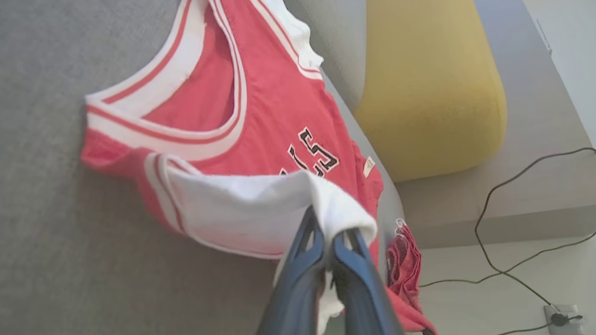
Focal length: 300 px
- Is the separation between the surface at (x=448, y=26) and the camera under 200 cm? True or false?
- true
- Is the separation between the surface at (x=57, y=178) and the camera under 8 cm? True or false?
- false
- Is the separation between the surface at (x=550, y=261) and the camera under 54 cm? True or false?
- false
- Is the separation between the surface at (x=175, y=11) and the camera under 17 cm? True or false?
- false
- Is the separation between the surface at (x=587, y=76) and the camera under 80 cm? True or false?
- false
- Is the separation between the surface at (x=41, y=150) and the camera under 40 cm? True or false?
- true
